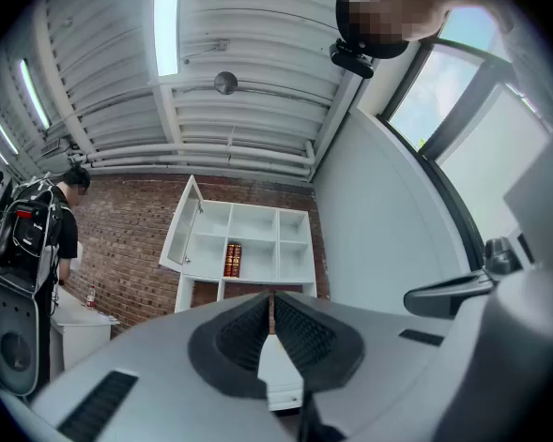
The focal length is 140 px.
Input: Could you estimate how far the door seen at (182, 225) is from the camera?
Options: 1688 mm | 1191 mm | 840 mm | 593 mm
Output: 840 mm
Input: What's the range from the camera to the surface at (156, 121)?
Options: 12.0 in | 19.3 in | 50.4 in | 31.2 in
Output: 50.4 in
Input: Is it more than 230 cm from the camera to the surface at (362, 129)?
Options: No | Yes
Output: No
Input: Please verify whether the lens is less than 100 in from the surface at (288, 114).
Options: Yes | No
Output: Yes
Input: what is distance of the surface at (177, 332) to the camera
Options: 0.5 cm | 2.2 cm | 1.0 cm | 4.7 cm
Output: 4.7 cm
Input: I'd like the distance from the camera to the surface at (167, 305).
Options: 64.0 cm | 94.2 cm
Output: 94.2 cm
